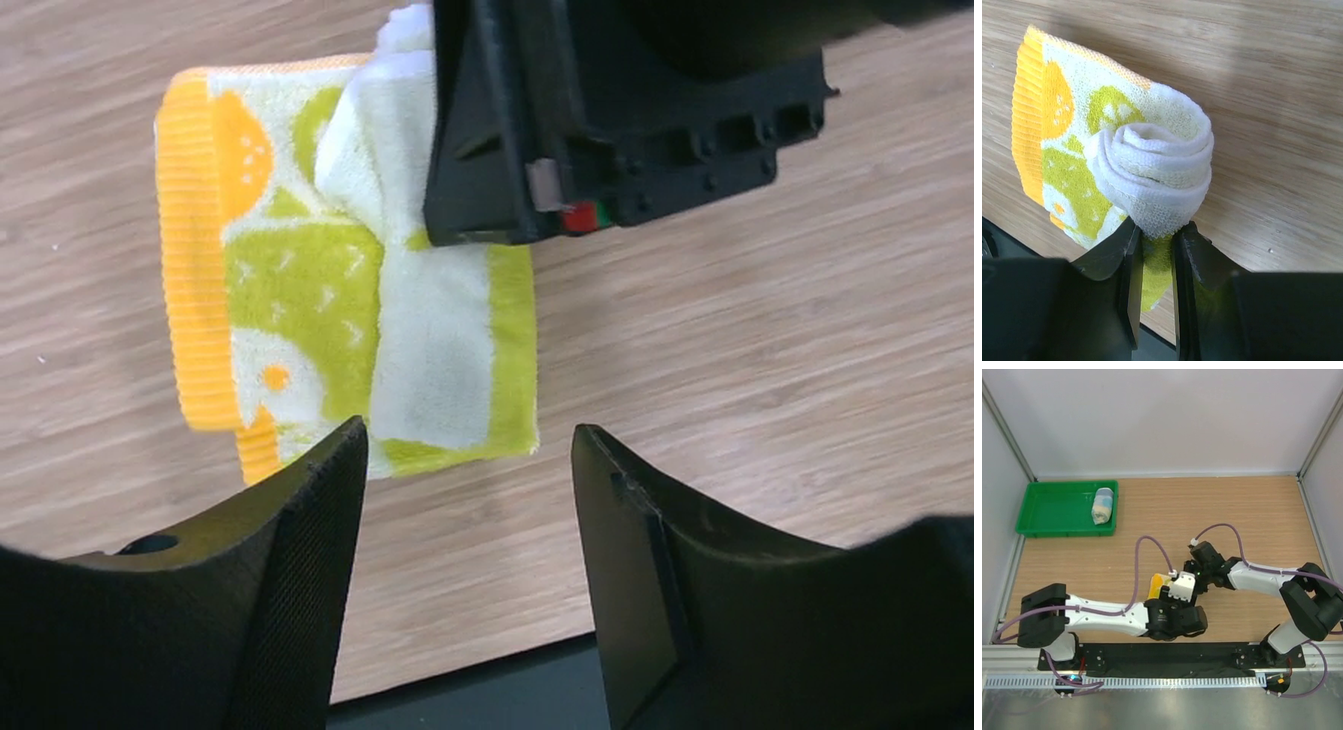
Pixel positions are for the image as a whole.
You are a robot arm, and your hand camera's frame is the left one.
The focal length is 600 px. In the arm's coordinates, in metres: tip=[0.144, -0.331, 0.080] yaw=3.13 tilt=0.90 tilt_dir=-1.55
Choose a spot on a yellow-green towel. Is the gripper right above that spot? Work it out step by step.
Yellow-green towel: at (307, 305)
Going straight down, the gripper lands at: (480, 426)
Error right in the image ≈ -0.058 m
Error up in the image ≈ 0.040 m
Image right, in the arm's axes = (cos(yaw), sin(yaw)) = (cos(3.13), sin(3.13)) = (-1.000, 0.012)
Image up, in the arm's axes = (-sin(yaw), cos(yaw)) = (-0.012, -1.000)
Move = error right × image right + error up × image up = -0.058 × (-1.000, 0.012) + 0.040 × (-0.012, -1.000) = (0.058, -0.041) m
New position = tip + move = (0.144, -0.331) + (0.058, -0.041) = (0.202, -0.372) m
Length of the move = √(0.058² + (-0.041)²) = 0.071 m
Lined up (within 0.02 m)? 0.071 ≥ 0.02, so no
